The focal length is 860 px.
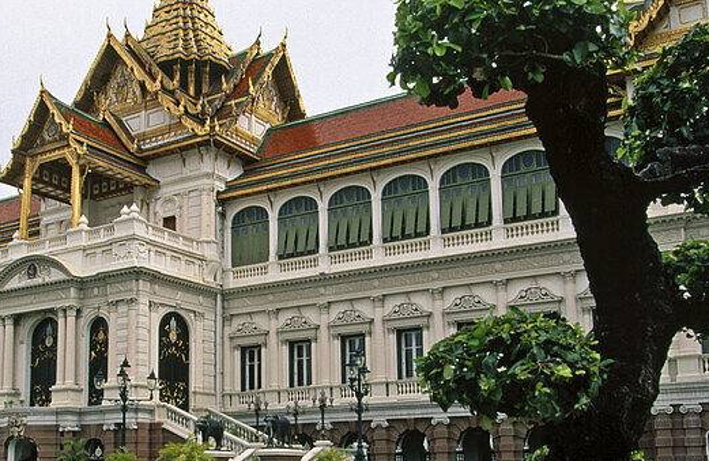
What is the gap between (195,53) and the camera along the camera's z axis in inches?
1763

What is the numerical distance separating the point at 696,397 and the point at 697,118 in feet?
87.2

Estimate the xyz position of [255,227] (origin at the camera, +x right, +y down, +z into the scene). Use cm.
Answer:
(-459, -10, 3936)

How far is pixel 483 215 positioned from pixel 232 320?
11.9m

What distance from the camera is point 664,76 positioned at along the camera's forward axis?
5.45 m

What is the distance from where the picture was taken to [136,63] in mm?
42994

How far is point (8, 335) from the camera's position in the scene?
36.8m

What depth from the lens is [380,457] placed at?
32.6 metres

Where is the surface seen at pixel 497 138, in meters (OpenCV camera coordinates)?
(5.43, -3.49, 34.90)

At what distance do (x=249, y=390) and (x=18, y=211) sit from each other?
74.6 ft

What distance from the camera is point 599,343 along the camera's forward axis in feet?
14.7

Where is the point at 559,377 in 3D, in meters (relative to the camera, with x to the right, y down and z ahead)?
(0.87, 0.64, 3.76)

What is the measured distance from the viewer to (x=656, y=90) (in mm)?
5477

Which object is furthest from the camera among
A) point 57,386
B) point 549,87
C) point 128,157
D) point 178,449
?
point 128,157

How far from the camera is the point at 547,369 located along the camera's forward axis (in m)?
3.83

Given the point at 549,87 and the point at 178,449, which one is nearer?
the point at 549,87

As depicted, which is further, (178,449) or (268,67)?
(268,67)

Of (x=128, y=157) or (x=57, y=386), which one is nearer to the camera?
(x=57, y=386)

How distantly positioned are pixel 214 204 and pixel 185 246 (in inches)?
109

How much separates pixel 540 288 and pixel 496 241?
2.62 metres

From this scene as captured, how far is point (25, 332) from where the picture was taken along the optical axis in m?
37.0

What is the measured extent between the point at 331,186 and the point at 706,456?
18292 mm

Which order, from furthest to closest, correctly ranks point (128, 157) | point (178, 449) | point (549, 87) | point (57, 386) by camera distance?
point (128, 157) > point (57, 386) > point (178, 449) > point (549, 87)
